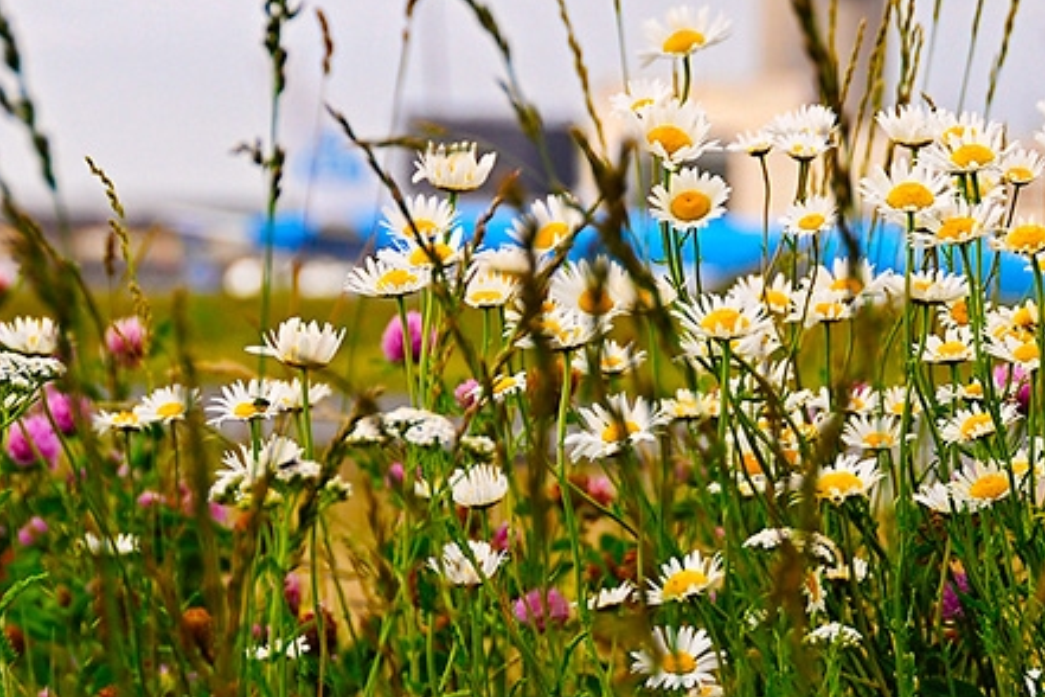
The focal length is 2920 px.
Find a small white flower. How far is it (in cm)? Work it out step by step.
Location: (302, 342)
Edge pixels: (245, 347), (342, 340)
Span in the image = sqrt((342 - 245)^2 + (347 - 340)^2) = 97 px
Physical span: about 4.5 cm
Depth = focal length * physical span / span in the image = 2920 * 4.5 / 97 = 135.5 cm
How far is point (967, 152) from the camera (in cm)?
136.2
